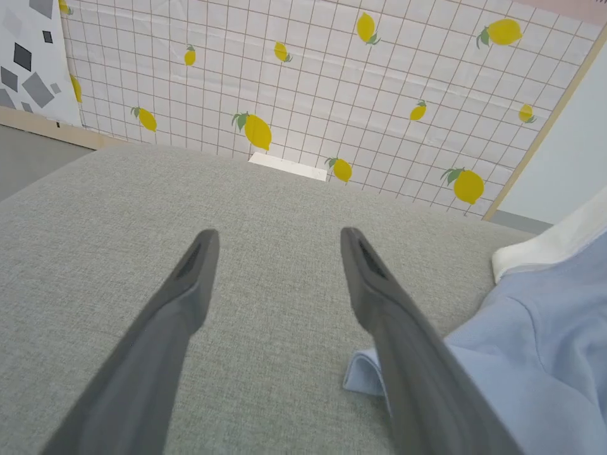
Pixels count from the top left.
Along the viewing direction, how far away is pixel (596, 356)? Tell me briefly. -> Somewhere near 20.8cm.
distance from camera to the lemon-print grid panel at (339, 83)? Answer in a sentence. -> I'd estimate 75.0cm.
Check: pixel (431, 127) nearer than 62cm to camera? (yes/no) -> no
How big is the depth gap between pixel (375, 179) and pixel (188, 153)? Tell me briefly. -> Around 51.9cm deeper.
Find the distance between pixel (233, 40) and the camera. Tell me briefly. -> Maybe 71.4cm.
